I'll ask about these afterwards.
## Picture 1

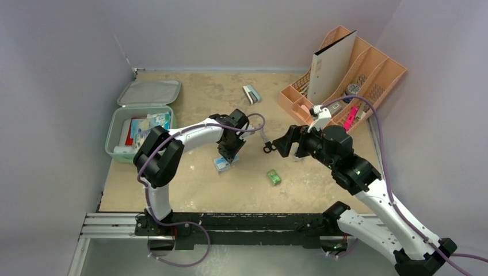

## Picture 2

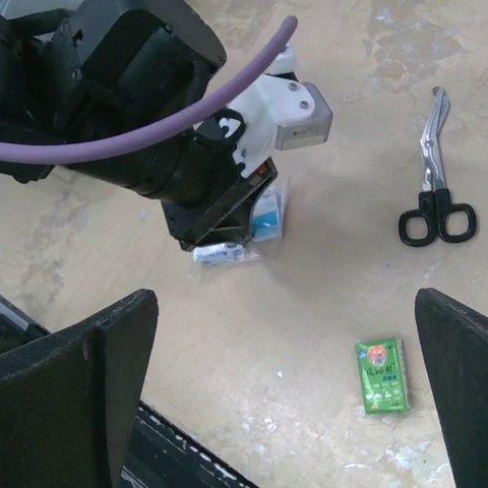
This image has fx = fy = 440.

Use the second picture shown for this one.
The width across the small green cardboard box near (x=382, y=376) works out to 3.6 centimetres.
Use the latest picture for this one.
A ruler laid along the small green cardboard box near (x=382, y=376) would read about 5.6 centimetres.
